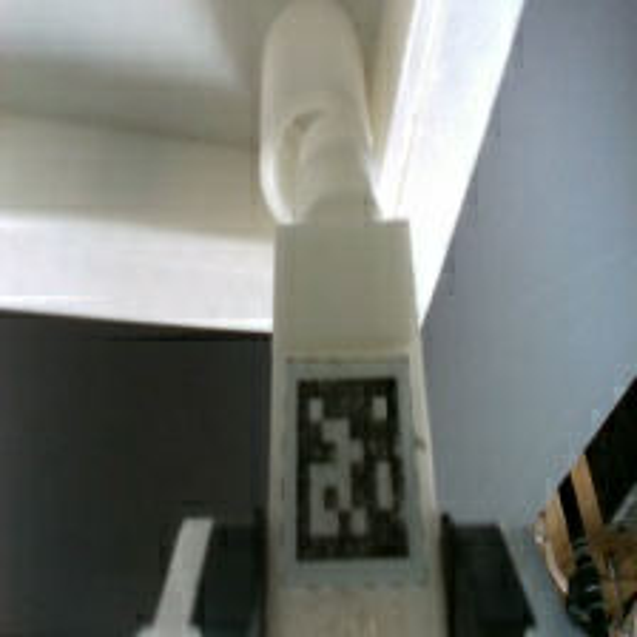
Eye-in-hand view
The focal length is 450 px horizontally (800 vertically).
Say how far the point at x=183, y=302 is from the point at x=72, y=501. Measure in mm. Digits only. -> 170
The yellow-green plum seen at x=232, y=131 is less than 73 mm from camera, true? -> not in this picture
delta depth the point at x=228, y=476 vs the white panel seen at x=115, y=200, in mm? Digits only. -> 128
